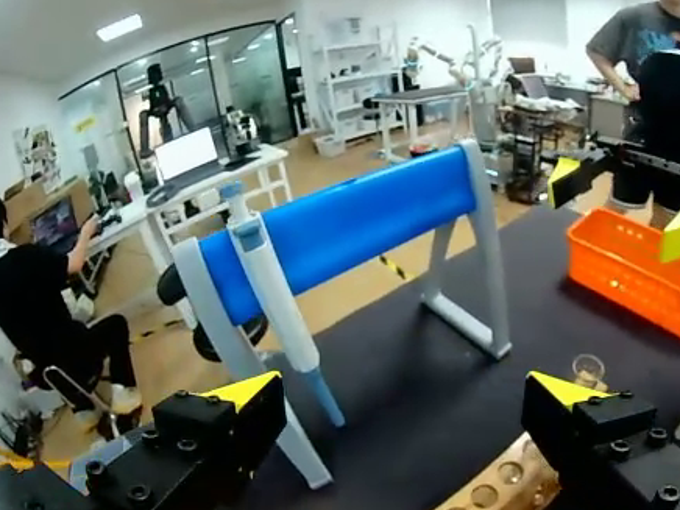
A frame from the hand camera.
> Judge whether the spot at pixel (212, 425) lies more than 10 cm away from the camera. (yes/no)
No
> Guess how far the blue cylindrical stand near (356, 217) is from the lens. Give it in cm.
About 27.1 cm
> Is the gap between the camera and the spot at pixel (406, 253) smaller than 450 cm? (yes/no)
Yes
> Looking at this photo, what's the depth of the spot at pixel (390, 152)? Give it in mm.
About 3552 mm
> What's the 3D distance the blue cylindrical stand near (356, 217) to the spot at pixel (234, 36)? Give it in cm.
About 578.6 cm
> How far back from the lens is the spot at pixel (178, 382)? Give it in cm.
About 147.5 cm
